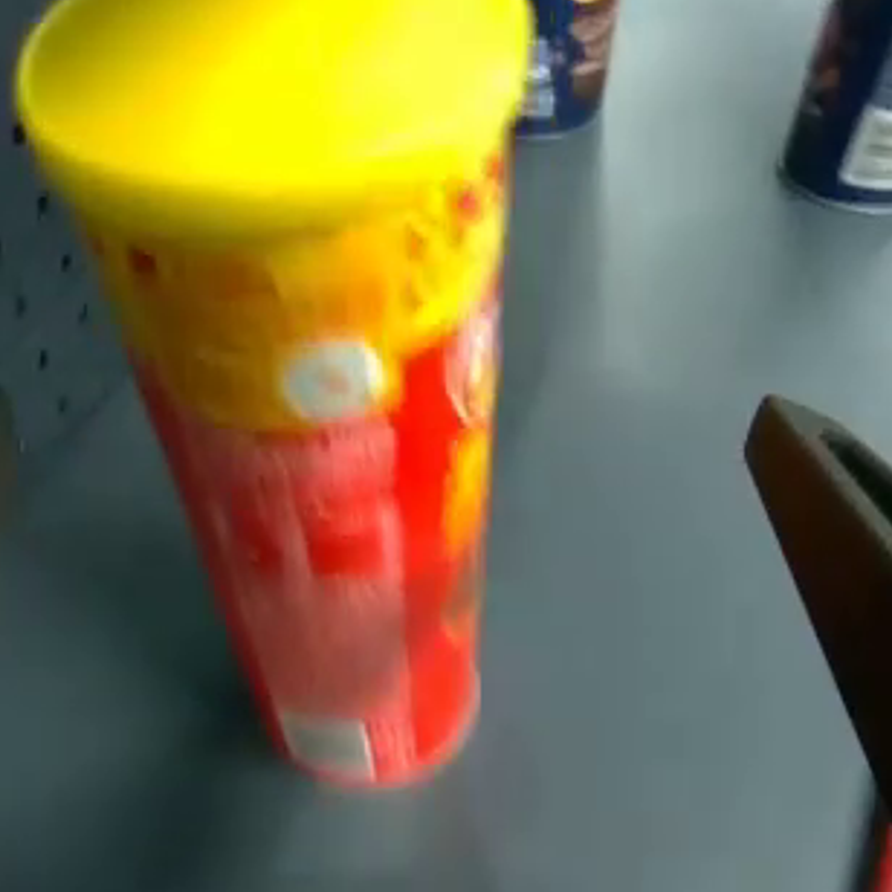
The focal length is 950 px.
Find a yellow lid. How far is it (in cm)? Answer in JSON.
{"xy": [270, 73], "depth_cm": 12.4}
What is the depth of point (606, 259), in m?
0.407
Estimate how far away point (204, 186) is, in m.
0.118
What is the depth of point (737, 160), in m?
0.439
